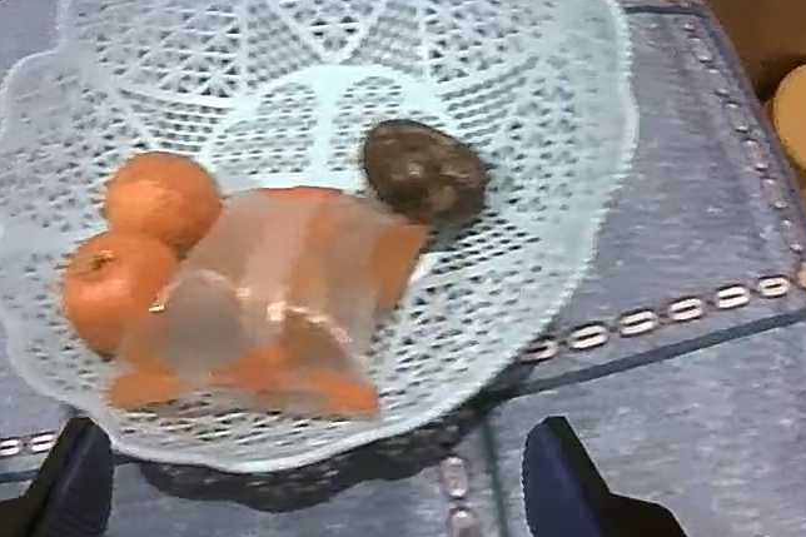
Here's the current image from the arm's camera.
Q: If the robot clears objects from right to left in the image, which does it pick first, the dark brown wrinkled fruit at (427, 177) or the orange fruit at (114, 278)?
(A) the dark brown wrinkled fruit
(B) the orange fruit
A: (A)
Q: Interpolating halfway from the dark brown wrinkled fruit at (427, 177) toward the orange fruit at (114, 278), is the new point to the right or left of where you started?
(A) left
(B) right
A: (A)
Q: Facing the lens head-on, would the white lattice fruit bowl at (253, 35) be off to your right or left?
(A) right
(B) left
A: (A)
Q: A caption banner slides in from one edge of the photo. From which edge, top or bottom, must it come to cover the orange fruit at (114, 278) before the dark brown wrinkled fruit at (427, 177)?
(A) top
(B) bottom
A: (B)
